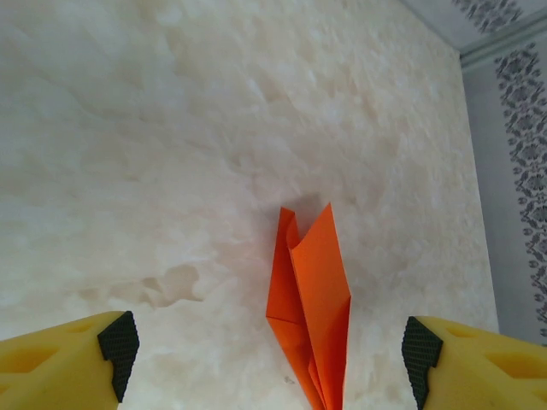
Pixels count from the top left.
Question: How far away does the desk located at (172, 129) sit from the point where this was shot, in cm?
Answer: about 24.6 cm

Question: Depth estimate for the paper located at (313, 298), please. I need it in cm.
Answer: about 25.3 cm

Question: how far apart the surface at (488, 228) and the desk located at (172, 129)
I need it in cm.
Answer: about 67.2 cm

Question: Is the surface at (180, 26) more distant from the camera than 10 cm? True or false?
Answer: true

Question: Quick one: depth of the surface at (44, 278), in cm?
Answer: about 18.3 cm

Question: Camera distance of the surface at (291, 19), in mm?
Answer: about 354 mm

